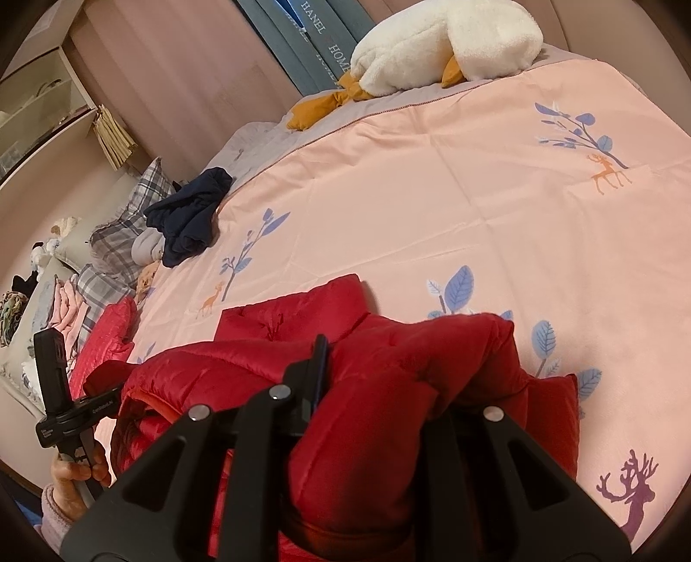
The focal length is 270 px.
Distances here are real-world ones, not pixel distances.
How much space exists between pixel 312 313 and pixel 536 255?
0.20m

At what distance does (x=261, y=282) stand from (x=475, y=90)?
19.28 inches

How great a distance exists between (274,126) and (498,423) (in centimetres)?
136.7

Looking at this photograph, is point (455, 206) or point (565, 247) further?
point (455, 206)

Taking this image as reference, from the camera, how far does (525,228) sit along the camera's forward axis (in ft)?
0.66

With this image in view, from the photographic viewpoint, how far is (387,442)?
0.186 feet

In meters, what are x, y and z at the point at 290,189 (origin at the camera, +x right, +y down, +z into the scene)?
(-0.116, -0.178, 0.529)

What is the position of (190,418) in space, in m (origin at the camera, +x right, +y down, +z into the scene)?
(-0.047, 0.044, 0.062)

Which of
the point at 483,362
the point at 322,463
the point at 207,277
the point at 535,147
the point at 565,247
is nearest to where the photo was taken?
the point at 322,463

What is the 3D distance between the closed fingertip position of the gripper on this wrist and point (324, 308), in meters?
0.09

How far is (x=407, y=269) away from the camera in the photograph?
0.813 feet

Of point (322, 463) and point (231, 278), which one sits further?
point (231, 278)

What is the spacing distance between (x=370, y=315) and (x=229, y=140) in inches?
51.26

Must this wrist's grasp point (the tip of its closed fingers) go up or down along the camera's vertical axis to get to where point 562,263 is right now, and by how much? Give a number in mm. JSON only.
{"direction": "up", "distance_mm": 46}

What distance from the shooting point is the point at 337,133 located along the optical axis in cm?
45.1

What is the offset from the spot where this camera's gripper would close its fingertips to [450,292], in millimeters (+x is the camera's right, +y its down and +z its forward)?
(85, -22, 78)

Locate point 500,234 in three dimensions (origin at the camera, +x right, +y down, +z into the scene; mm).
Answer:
(142, -36, 213)

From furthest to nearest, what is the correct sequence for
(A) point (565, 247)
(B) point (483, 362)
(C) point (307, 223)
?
1. (C) point (307, 223)
2. (A) point (565, 247)
3. (B) point (483, 362)

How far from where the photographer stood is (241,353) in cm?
13.5

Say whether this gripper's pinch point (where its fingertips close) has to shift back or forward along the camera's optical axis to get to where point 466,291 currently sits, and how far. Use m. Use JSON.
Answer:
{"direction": "forward", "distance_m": 0.071}

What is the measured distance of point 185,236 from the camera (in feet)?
1.88

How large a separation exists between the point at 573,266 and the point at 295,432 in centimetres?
22.0

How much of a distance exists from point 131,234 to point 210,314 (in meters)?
0.87

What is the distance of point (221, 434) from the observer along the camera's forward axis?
0.210 ft

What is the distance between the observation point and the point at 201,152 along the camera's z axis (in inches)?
48.70

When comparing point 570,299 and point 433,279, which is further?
point 433,279

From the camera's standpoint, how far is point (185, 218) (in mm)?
591
